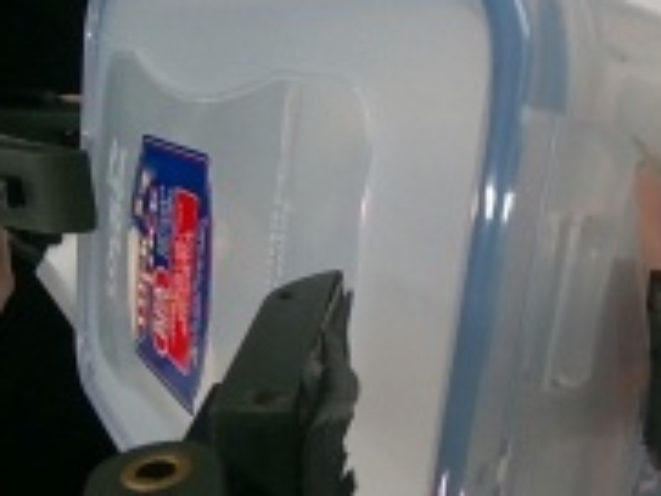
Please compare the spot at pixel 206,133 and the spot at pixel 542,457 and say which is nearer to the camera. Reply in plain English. The closer one is the spot at pixel 542,457.
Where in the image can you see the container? 330,93
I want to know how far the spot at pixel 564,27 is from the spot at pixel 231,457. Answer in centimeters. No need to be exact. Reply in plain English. approx 6 cm
